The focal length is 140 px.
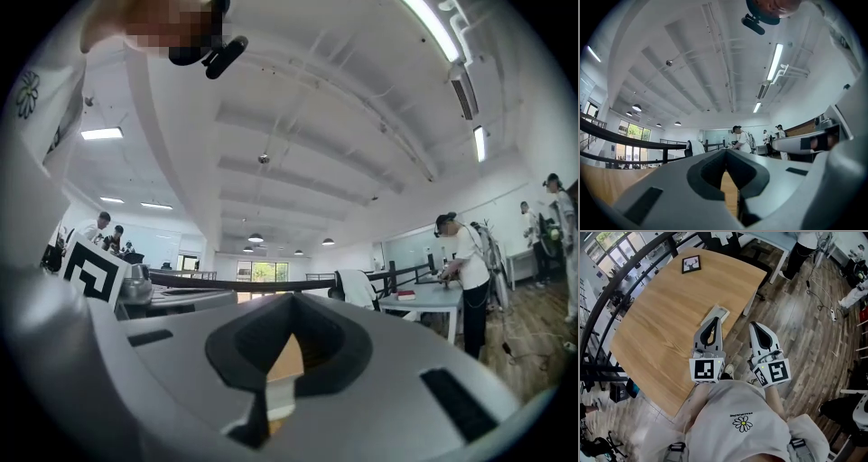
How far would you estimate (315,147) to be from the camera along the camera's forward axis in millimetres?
2656

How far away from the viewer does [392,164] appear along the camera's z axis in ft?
9.771

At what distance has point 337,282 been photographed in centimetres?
108.5

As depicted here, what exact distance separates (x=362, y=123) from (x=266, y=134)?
73.93 inches

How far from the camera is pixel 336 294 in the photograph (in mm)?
1029

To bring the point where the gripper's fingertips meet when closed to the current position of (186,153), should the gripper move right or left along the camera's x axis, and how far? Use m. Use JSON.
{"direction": "left", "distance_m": 1.473}

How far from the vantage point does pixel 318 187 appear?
4.214 metres

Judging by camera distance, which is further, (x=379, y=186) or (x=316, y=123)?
(x=379, y=186)

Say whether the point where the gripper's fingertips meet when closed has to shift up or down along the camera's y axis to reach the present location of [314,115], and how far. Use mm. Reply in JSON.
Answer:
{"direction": "up", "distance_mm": 2063}

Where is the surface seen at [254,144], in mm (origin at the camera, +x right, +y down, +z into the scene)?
(-814, -1857, 2709)

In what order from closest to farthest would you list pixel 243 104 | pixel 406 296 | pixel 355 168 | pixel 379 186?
pixel 406 296 < pixel 243 104 < pixel 355 168 < pixel 379 186

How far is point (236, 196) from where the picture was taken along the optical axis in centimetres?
462.3

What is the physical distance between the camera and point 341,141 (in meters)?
2.553

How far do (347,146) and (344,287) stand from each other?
295.9 centimetres

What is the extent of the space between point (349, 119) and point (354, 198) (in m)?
3.163

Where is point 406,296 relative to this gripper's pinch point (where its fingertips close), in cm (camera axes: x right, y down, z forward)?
(115.5, 65.0, 91.7)

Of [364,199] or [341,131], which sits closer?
[341,131]

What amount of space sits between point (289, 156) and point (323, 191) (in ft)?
5.570

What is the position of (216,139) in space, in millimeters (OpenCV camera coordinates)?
(-1645, -1917, 2448)

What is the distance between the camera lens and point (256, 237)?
4729mm

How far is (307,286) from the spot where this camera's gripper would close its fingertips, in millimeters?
1187

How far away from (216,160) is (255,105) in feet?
5.907

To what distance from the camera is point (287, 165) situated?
3.393 metres

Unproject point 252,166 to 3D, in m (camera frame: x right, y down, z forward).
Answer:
(-1.062, -1.620, 3.442)

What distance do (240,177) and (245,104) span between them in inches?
88.20

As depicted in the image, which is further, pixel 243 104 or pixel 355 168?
pixel 355 168

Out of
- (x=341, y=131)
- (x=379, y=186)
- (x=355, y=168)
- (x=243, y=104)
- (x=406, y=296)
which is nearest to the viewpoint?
(x=406, y=296)
